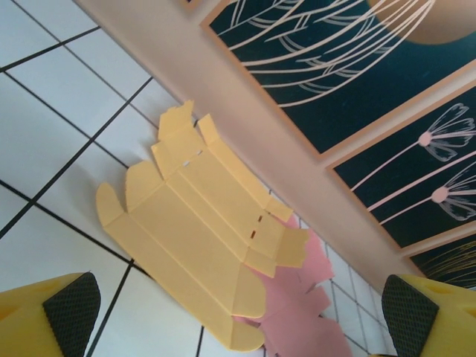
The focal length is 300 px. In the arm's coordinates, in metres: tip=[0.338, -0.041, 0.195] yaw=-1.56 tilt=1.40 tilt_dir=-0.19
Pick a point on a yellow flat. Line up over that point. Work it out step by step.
Yellow flat: pixel (194, 238)
Going straight down, the gripper lands: below the image
Offset right in the image ≈ 0.112 m
Offset up in the image ≈ 0.173 m
Image right, in the arm's axes = (cos(yaw), sin(yaw)) = (cos(-1.56), sin(-1.56)) = (0.011, -1.000)
Image up, in the arm's axes = (-sin(yaw), cos(yaw)) = (1.000, 0.011)
Move = offset right * image right + offset up * image up = 0.112 * (0.011, -1.000) + 0.173 * (1.000, 0.011) = (0.174, -0.110) m
Goal = tip + move = (0.338, -0.041) + (0.174, -0.110) = (0.512, -0.151) m
Length of the move = sqrt(0.174^2 + (-0.110)^2) = 0.206 m
Already lined up (within 0.02 m)? 0.206 >= 0.02, so no
